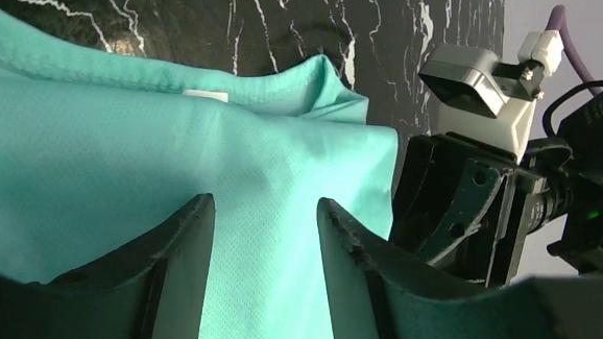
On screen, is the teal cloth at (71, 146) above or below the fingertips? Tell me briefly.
The teal cloth at (71, 146) appears above the fingertips in the camera image.
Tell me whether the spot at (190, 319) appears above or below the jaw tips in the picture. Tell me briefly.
In the picture, the spot at (190, 319) is below the jaw tips.
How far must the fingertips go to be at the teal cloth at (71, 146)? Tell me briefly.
68 millimetres in a straight line.
